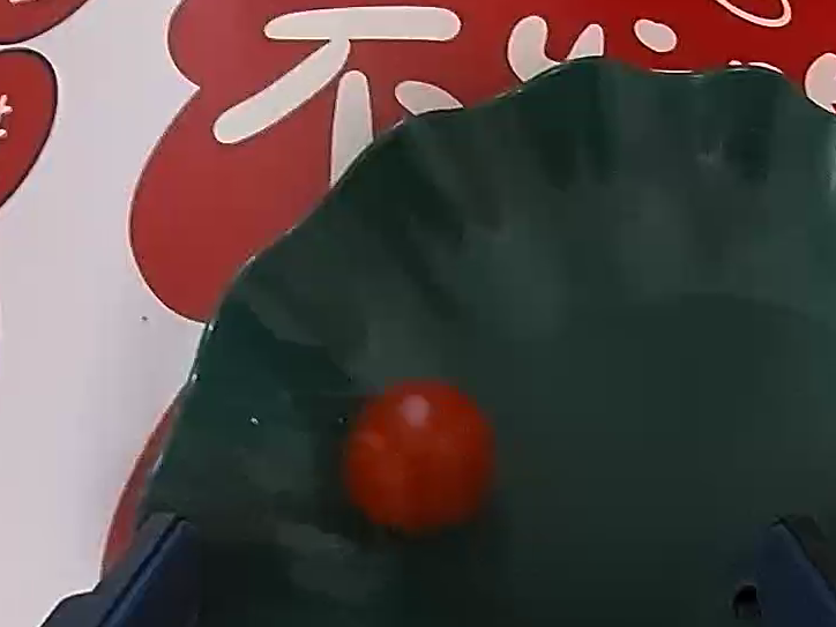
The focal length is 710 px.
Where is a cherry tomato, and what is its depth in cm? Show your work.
Position in the image: (422, 449)
Edges: (418, 381), (418, 532)
Size in pixels = 532 - 381 = 151 px
Physical size ≈ 2.8 cm
Depth = focal length · physical size / size in pixels = 710 · 2.8 / 151 = 13.2 cm
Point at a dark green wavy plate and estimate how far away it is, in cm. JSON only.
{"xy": [717, 308], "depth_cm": 15.7}
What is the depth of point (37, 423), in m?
0.14
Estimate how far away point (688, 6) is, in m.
0.20
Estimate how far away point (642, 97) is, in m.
0.15
